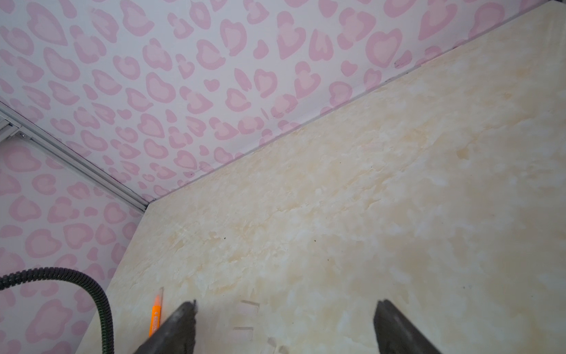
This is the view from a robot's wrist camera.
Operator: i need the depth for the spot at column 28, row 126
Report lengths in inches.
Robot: ~25.2 in.
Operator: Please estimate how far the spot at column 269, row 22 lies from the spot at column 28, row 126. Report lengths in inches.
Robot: ~28.2 in.
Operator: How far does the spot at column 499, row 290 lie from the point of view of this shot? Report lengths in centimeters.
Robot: ~22.4 cm.
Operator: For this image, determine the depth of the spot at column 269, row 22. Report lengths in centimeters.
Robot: ~48.0 cm.
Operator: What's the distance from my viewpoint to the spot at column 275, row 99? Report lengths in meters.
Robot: ~0.588 m.
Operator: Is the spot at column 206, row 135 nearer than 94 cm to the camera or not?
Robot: Yes.
